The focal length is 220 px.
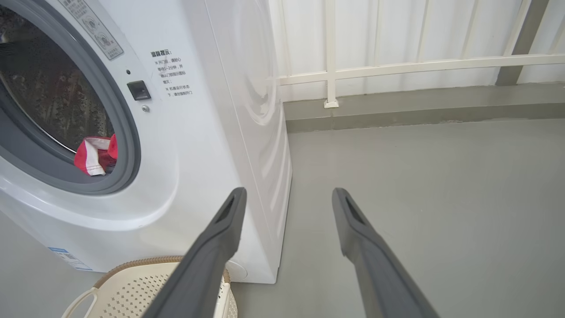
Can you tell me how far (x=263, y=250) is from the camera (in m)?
0.400

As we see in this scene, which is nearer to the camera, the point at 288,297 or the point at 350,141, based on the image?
the point at 288,297

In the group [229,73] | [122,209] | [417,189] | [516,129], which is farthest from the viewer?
[516,129]

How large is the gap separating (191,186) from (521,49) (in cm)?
131.7

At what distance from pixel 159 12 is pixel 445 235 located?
67.8cm

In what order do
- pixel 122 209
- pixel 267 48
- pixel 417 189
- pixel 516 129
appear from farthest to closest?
pixel 516 129 > pixel 417 189 > pixel 267 48 > pixel 122 209

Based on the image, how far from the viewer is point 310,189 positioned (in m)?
0.715

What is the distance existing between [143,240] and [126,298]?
15.2 cm

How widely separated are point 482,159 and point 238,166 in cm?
81.5

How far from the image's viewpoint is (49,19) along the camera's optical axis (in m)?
0.217

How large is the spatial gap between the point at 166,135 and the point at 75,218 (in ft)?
1.107

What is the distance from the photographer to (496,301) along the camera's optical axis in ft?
1.265

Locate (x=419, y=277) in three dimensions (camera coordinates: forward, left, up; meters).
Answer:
(0.448, -0.291, -0.253)

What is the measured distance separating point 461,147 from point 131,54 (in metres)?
0.962

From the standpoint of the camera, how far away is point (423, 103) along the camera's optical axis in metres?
0.939

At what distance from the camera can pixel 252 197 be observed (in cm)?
34.5

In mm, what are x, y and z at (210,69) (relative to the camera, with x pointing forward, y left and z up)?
(231, 77, 95)

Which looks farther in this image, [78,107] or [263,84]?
[78,107]

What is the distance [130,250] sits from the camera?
45.8 centimetres

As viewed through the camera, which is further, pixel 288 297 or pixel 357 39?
pixel 357 39

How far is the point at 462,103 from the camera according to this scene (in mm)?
881

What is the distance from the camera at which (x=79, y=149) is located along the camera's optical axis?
0.412 metres

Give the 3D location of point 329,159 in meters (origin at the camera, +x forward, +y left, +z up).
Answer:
(0.828, -0.182, -0.005)
